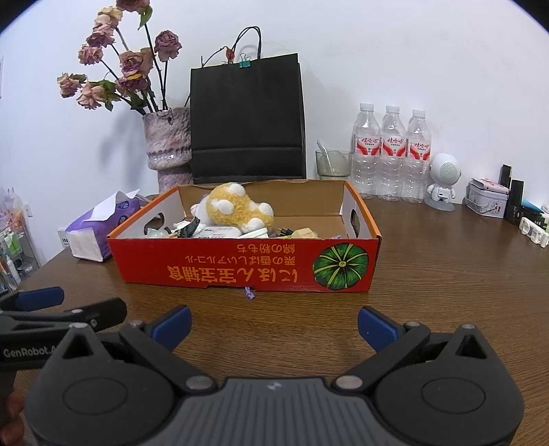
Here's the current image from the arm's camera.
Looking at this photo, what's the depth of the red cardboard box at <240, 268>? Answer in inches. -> Its depth is about 10.8 in.
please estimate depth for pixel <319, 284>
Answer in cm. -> It's roughly 27.6 cm from the lens.
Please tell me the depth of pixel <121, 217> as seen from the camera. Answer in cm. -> Its depth is about 39.2 cm.
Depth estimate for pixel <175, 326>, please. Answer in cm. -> About 11.1 cm.
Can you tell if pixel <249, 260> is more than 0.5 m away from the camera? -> no
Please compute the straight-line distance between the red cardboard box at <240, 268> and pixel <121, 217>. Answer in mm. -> Around 273 mm, point to point.
